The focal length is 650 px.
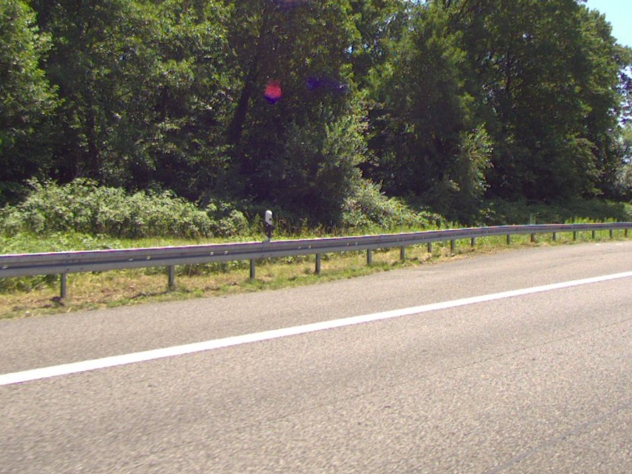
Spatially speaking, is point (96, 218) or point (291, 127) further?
point (291, 127)

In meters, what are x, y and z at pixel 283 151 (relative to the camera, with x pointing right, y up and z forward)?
(-1.85, 4.68, 36.91)

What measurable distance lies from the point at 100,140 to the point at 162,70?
190 inches

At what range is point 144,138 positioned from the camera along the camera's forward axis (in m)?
35.4

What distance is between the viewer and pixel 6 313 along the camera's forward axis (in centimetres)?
823

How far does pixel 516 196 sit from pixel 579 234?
76.5 ft

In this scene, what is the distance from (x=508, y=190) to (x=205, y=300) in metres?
45.9

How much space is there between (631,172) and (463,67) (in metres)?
39.7

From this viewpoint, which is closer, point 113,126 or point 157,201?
point 157,201

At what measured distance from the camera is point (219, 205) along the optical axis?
2882 cm

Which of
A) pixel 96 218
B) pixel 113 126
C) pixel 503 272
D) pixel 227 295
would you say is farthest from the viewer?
pixel 113 126

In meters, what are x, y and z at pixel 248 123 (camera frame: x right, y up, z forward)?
(-4.18, 6.74, 39.53)

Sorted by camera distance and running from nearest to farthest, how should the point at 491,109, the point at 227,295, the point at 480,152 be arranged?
the point at 227,295 → the point at 480,152 → the point at 491,109

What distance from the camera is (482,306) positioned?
31.5ft

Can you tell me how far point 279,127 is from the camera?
130ft

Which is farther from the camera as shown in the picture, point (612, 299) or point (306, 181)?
point (306, 181)

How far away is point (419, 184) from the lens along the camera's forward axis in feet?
158

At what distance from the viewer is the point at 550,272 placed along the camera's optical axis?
1444 centimetres

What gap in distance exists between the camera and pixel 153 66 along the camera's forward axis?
33.2 meters

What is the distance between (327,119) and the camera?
35098mm

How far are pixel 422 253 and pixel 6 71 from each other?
17.9 m

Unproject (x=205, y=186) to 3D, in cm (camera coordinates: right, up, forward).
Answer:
(-637, 278, 3709)

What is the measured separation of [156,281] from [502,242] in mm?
15311
